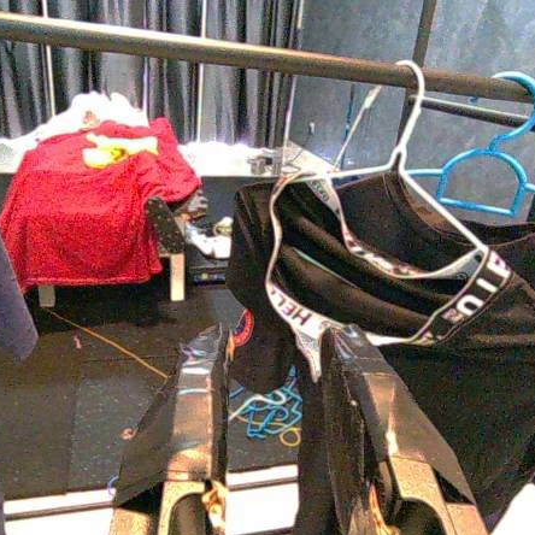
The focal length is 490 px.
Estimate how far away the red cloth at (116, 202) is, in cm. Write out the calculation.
Real span: about 49.9 cm
Endpoints: (3, 211), (184, 197)
Span in pixels = sqrt((184 - 3)^2 + (211 - 197)^2) = 182 px
Depth = focal length * real span / span in pixels = 490 * 49.9 / 182 = 134.3 cm
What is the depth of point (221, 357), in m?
0.09
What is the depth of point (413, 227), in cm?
44.7
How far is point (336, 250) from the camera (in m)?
0.46
